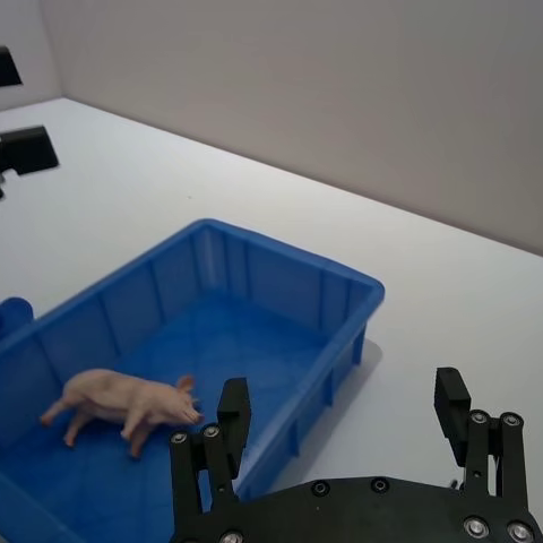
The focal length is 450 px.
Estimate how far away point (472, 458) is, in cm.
13.5
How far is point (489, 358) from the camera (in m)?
0.378
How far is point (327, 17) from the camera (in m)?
0.507
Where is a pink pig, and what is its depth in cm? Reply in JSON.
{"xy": [139, 404], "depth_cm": 28.0}
